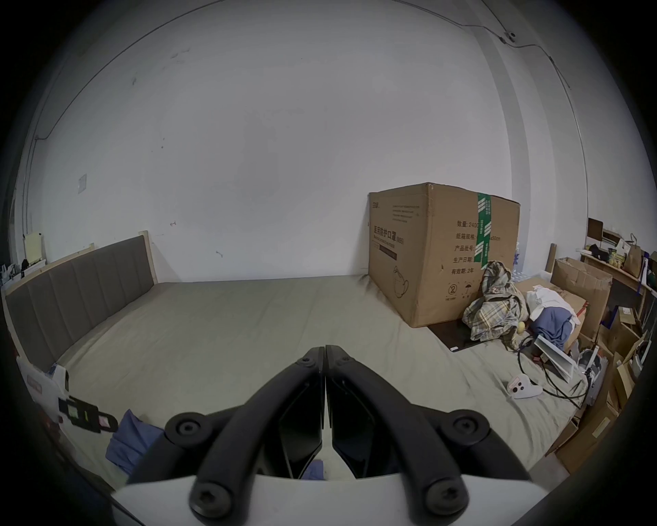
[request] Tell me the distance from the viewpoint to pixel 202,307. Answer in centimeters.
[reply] 76.2 cm.
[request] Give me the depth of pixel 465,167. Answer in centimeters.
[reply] Roughly 105.6 cm from the viewpoint.
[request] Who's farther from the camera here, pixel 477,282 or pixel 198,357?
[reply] Pixel 477,282 is deeper.
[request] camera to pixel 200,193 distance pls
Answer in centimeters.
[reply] Around 96.2 cm.
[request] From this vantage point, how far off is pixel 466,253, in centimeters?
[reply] Somewhere near 56.9 cm.
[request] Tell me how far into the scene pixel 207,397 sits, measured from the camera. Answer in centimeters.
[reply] Close to 33.7 cm.
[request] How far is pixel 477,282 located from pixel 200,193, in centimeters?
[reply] Best guess: 147.7 cm.
